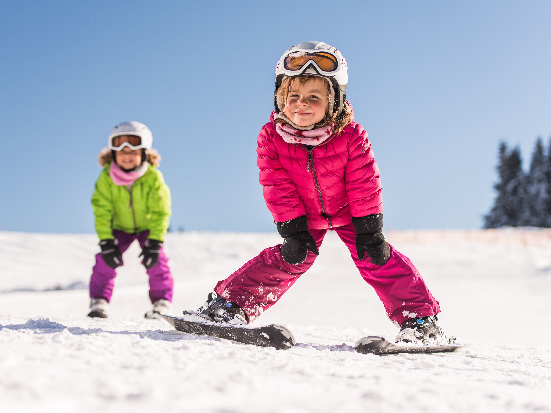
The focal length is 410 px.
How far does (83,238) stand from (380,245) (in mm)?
15030

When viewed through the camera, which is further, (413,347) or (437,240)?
(437,240)

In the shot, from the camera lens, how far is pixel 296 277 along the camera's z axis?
2459 millimetres

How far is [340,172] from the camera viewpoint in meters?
2.33

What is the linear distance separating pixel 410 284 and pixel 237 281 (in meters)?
0.98

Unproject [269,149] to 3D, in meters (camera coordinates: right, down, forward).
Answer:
(-0.03, -0.33, 2.39)

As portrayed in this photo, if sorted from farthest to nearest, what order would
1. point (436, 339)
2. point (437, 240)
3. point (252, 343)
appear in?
point (437, 240) → point (436, 339) → point (252, 343)

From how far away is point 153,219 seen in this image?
13.2ft

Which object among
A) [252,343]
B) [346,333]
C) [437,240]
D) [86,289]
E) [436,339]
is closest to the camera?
[252,343]

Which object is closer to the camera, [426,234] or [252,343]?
[252,343]

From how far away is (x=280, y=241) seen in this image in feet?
48.4

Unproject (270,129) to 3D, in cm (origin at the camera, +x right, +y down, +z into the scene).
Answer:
(-3, -46, 242)

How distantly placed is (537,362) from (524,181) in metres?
38.3

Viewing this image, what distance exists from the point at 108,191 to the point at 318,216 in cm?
247

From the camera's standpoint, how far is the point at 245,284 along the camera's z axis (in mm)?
2331

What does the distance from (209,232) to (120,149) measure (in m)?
13.0

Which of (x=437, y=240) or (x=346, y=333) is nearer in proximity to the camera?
(x=346, y=333)

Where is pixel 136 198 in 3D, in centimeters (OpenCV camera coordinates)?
(-139, -8, 403)

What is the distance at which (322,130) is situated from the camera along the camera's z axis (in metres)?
2.25

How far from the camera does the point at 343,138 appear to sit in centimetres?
230

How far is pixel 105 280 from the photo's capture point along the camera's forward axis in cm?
389

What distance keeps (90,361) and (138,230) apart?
324cm

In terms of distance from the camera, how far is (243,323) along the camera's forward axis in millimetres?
2142
